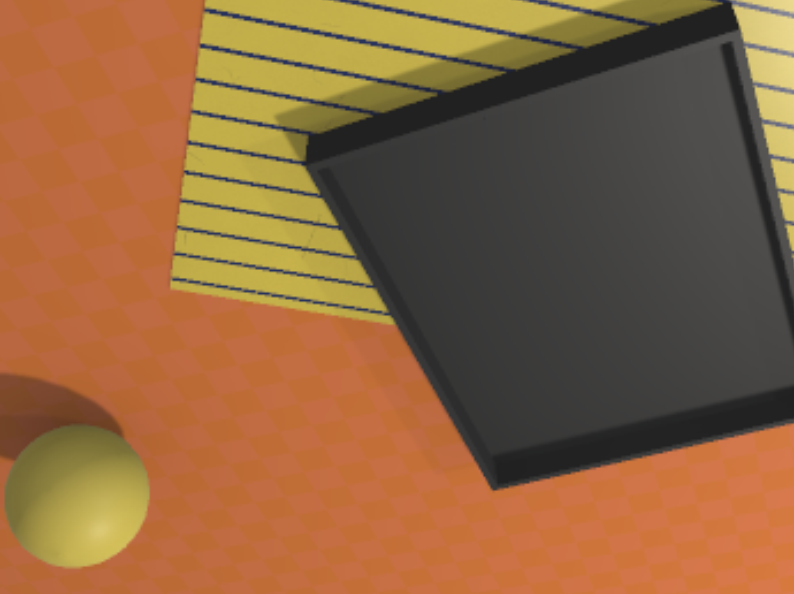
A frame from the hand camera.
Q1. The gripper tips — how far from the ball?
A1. 24.2 cm

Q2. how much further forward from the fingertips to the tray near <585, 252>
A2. 15.5 cm

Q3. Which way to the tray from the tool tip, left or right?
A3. right

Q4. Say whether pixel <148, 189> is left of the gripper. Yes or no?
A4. yes

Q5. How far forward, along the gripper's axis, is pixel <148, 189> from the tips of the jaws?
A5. 16.0 cm

